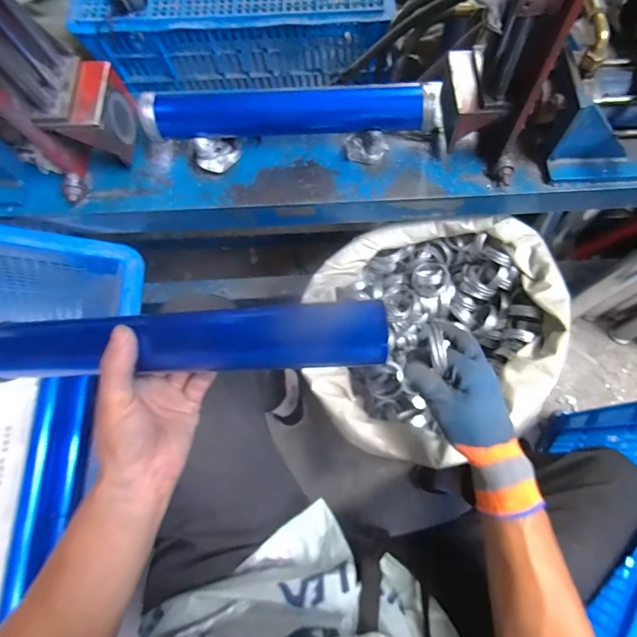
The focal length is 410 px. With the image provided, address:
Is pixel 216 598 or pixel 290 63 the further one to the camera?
pixel 290 63

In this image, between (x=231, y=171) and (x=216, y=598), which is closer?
(x=216, y=598)

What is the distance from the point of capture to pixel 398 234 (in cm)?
61.7

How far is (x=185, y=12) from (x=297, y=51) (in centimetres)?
22.6

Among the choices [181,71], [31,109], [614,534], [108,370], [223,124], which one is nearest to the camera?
[108,370]

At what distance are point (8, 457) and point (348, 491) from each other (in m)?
0.688

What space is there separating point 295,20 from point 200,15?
0.626 feet

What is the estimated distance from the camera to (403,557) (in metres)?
0.497

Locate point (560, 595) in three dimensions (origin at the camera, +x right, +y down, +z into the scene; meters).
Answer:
(0.208, 0.234, 0.335)

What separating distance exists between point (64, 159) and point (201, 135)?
6.58 inches

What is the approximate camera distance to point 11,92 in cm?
45.4

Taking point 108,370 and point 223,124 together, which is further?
point 223,124

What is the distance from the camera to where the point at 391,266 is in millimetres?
679

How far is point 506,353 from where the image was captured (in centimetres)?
57.5

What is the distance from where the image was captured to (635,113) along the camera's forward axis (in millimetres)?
449

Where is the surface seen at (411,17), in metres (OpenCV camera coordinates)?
(0.160, -0.509, 0.649)

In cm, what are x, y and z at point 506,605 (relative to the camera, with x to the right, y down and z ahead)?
(16.8, 25.2, 35.5)

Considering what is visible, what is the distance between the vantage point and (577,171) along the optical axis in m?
0.499

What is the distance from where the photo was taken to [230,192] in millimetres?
555

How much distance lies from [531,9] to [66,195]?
56.1 centimetres

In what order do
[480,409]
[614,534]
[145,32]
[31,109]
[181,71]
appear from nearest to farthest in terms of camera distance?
[480,409] < [614,534] < [31,109] < [145,32] < [181,71]

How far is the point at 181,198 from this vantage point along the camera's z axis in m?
0.565

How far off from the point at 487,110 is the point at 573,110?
10.2 centimetres
